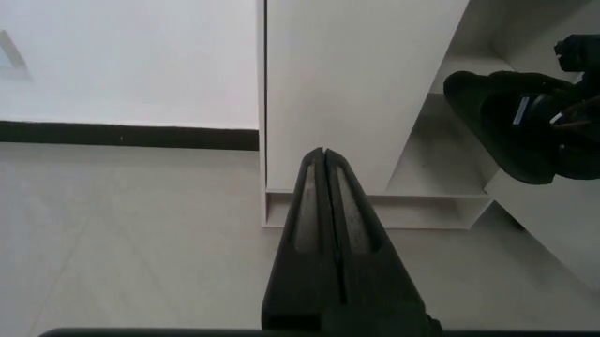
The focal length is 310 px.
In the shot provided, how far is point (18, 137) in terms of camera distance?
2.234 ft

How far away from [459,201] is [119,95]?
2.559 ft

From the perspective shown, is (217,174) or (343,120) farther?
(217,174)

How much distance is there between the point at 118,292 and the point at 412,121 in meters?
0.558

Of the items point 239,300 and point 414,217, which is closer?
point 239,300

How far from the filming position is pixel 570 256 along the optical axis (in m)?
0.459

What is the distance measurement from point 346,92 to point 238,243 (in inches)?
14.26

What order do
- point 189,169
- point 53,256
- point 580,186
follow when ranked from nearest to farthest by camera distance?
point 580,186, point 53,256, point 189,169

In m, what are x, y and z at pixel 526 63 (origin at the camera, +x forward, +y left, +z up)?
(0.487, -0.374, 0.178)

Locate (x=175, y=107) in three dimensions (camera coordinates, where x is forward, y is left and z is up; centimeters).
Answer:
(66.8, 27.1, 14.3)

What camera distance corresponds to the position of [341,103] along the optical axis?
0.426m

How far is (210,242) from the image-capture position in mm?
593

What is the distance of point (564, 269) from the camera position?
24.76 inches

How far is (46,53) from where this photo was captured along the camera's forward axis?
1.894 ft

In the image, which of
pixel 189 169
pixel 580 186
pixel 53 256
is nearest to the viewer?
pixel 580 186

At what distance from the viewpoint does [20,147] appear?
2.251 feet

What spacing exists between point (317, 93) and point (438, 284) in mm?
443

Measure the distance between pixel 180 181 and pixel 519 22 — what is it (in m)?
0.713

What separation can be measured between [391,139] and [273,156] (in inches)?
7.35

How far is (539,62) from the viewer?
1.515ft

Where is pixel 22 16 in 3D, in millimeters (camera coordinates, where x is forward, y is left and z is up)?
(535, 491, 278)

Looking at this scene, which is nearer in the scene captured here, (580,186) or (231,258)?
(580,186)

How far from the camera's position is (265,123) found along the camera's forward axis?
0.444 meters
